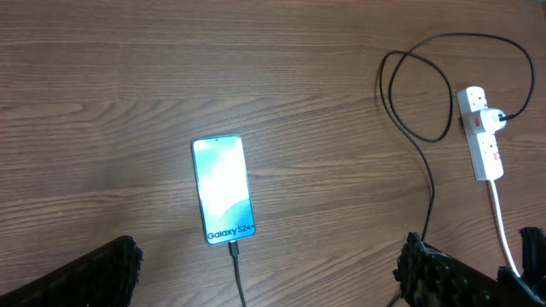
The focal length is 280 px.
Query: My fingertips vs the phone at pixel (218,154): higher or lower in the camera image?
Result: Lower
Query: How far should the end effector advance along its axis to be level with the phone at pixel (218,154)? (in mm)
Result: Around 309 mm
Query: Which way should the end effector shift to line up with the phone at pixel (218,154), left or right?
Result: Left
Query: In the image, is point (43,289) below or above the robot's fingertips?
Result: Below
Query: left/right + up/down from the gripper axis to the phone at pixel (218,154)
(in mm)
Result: 84 mm left, then 115 mm down
